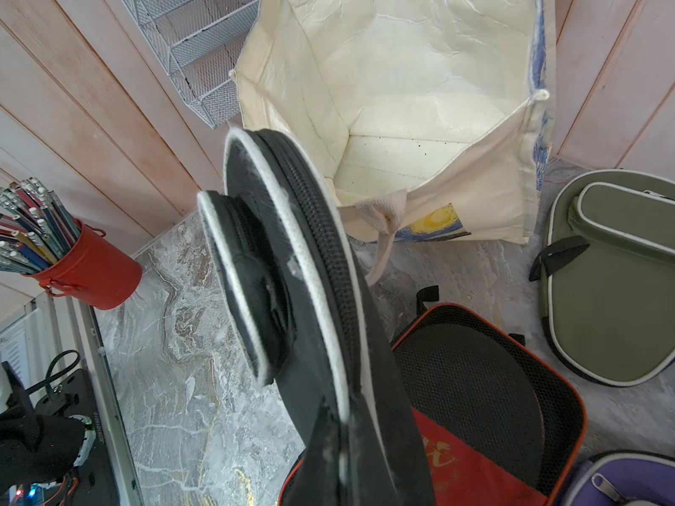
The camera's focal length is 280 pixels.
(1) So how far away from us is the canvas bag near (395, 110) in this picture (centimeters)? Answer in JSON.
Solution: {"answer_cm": 45.5}
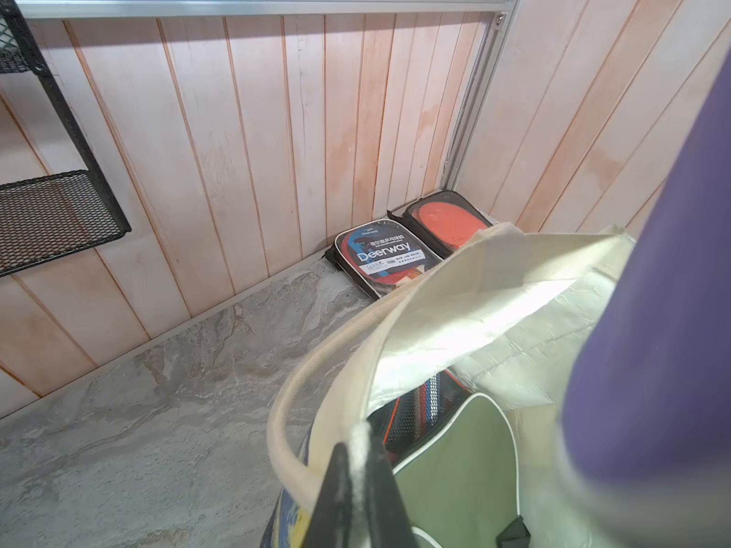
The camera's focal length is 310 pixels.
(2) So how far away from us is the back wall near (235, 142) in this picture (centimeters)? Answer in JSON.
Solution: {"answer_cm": 40.2}
